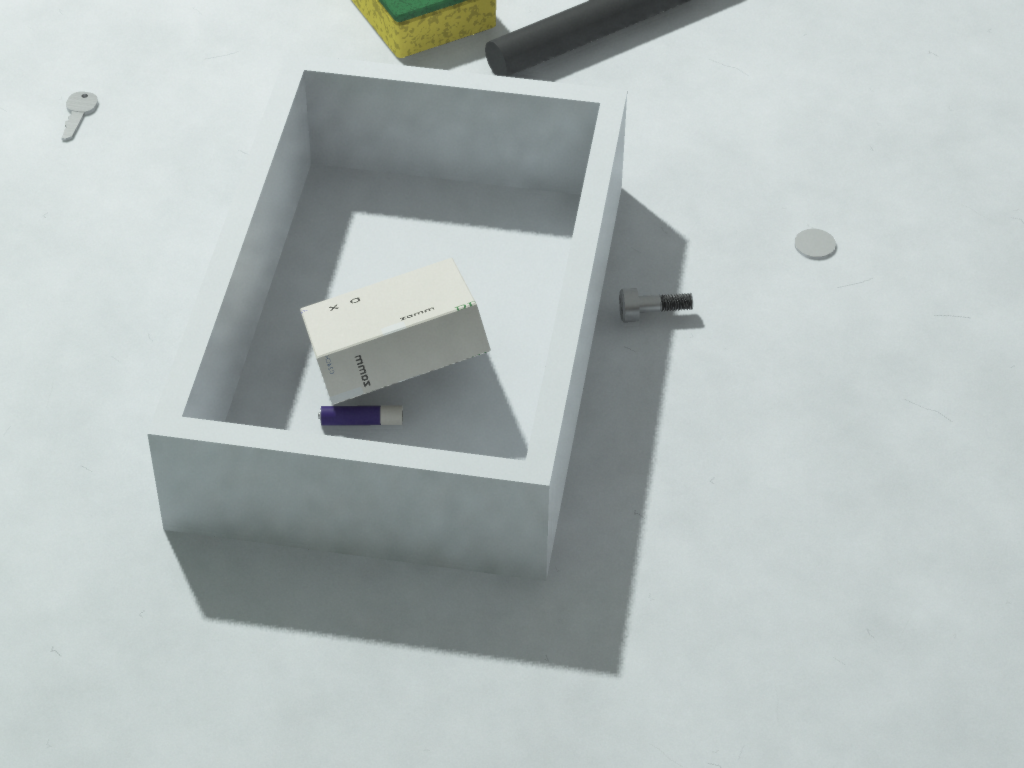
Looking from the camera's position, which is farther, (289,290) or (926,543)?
(289,290)

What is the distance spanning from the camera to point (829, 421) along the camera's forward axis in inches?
47.77

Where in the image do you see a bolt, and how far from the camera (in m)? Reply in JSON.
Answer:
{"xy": [650, 303], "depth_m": 1.255}

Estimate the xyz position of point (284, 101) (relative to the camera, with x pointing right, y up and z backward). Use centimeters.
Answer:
(-12.9, 16.1, -127.5)

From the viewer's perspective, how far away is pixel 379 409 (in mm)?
1199

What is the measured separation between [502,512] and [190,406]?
0.167 meters

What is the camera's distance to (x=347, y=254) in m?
1.294

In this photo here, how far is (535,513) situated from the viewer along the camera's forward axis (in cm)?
110.0

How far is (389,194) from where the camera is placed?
1.329m

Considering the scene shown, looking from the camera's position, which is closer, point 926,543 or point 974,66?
point 926,543

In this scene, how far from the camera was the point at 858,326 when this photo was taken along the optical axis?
4.141 feet

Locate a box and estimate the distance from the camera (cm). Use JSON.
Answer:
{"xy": [395, 330], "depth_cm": 116.9}

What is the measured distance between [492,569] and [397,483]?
7.5 cm

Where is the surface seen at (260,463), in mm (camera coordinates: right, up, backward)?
(-124, -39, -1106)

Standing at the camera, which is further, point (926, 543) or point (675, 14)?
point (675, 14)

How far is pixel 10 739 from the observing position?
1.071 meters

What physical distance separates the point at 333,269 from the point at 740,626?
33.0 centimetres

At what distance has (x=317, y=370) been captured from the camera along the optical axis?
1.232m

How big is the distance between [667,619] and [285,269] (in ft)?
1.054
